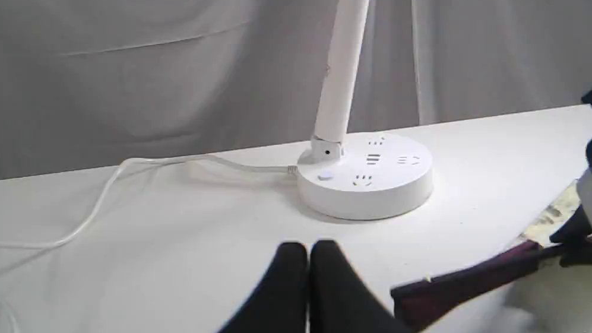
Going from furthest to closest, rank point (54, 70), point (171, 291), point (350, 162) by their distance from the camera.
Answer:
point (54, 70) > point (350, 162) > point (171, 291)

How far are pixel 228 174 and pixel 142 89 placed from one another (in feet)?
2.399

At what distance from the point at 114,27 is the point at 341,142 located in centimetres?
86.0

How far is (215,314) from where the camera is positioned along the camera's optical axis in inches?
16.74

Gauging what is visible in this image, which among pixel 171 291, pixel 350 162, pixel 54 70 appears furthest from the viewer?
pixel 54 70

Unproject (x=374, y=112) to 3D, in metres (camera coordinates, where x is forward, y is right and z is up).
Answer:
(1.268, 0.187, 0.129)

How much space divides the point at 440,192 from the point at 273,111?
0.798 m

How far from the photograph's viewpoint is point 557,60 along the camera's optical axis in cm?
132.6

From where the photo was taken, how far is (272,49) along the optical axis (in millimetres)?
1255

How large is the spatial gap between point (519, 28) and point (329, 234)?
3.300 ft

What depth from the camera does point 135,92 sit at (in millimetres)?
1286

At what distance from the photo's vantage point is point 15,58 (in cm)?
122.5

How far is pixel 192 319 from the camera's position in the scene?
1.389ft

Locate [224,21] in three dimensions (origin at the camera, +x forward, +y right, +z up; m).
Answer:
(1.232, -0.166, 0.337)

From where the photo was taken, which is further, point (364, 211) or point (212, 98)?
point (212, 98)

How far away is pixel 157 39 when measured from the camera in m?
1.243

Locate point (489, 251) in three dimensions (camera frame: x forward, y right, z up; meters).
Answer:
(0.457, 0.164, -0.072)

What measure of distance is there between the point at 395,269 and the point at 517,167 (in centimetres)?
22.0

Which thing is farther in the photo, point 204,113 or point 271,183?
point 204,113

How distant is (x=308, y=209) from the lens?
55.1 cm

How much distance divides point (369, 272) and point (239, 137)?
916 mm

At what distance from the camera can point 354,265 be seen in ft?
1.525
